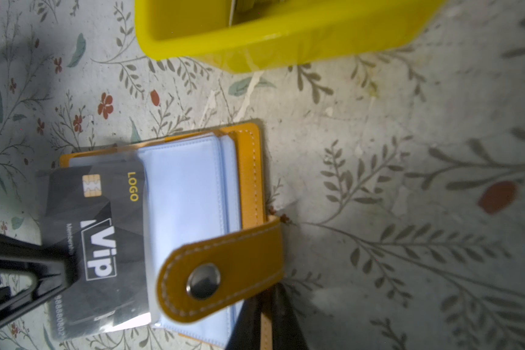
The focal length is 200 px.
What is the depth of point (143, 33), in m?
0.064
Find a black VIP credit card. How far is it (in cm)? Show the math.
Location: (92, 226)
Edges: (89, 166), (103, 331)
Span in pixels = √((103 − 89)² + (331 − 166)²) = 166 px
Physical span ≈ 8.7 cm
Depth = focal length × physical span ÷ span in pixels = 200 × 8.7 ÷ 166 = 10.5 cm
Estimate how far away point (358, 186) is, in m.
0.080
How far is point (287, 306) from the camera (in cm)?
7.6
